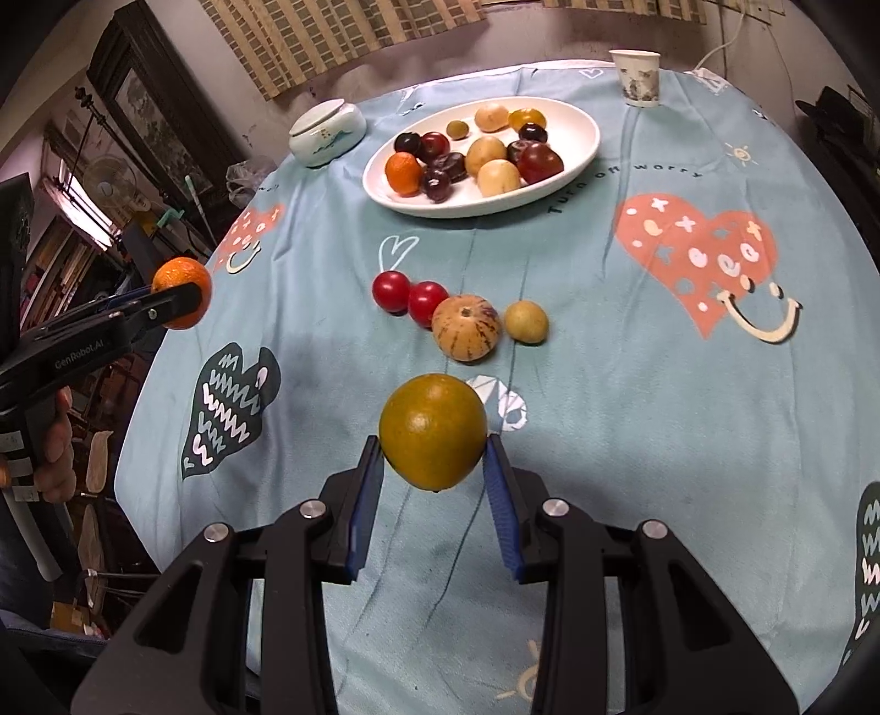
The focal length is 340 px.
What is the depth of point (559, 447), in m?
0.173
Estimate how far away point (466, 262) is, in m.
0.253
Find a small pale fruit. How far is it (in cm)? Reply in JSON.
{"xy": [526, 322], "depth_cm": 19.4}
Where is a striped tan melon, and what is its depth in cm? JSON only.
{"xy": [466, 328], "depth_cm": 19.4}
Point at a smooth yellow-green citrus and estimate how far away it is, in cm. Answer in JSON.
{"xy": [433, 430], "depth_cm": 10.2}
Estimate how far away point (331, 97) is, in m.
0.978
